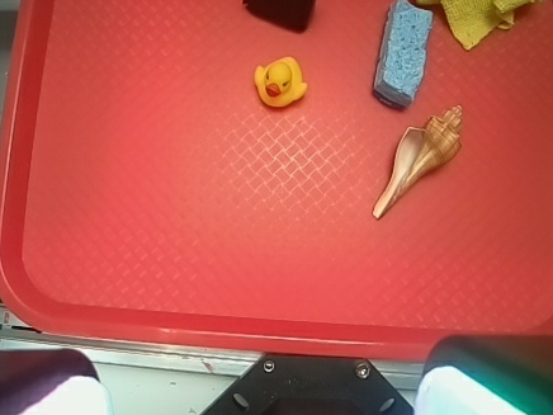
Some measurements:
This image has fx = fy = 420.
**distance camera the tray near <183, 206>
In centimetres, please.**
29.1 centimetres

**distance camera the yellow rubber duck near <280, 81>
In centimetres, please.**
27.3 centimetres

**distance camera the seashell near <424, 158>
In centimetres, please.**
26.8 centimetres

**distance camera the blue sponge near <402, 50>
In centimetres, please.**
27.3 centimetres

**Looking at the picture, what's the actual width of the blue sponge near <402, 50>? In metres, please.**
0.030 metres

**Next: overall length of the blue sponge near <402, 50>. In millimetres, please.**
71 millimetres

